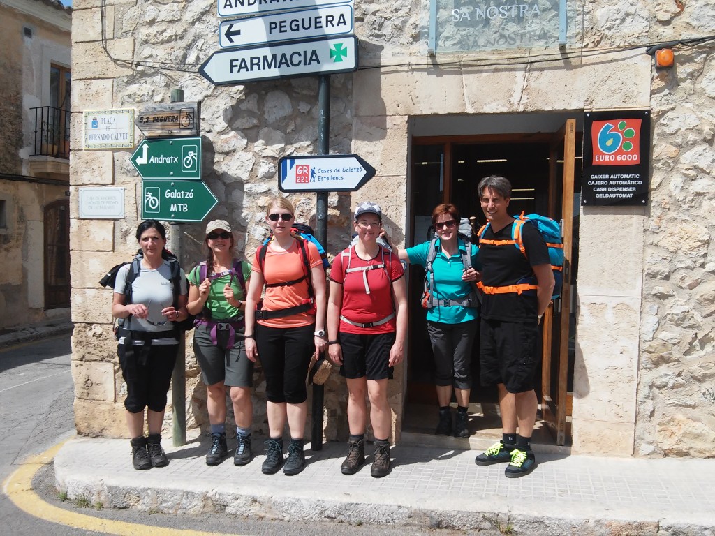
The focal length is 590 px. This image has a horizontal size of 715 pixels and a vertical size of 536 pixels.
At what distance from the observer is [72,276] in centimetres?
479

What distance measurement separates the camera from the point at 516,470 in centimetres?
371

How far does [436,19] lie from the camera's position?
13.8 ft

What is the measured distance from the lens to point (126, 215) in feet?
15.6

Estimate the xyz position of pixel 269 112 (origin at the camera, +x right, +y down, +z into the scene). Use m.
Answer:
(-0.68, -1.20, 4.55)

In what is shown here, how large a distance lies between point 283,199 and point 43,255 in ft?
35.1

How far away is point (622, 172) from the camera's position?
3953 mm

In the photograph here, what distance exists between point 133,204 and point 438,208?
248 cm

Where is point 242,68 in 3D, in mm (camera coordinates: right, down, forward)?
(-865, -1501, 4449)

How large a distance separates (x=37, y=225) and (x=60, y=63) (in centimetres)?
358

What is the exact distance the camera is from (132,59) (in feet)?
15.6

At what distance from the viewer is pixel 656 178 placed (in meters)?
3.92

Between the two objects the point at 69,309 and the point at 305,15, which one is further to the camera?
the point at 69,309

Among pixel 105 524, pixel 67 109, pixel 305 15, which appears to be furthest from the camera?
pixel 67 109

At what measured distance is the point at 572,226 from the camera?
426 centimetres

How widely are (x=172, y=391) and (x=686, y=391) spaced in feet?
11.9

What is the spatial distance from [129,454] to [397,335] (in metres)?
2.23

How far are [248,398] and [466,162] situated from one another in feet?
10.6

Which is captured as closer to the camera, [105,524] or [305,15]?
[105,524]

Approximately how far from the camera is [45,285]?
1268 cm

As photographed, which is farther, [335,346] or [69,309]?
[69,309]

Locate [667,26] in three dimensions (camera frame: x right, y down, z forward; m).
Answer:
(2.05, -1.60, 3.90)

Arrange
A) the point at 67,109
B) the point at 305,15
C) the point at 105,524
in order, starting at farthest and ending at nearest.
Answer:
the point at 67,109 → the point at 305,15 → the point at 105,524
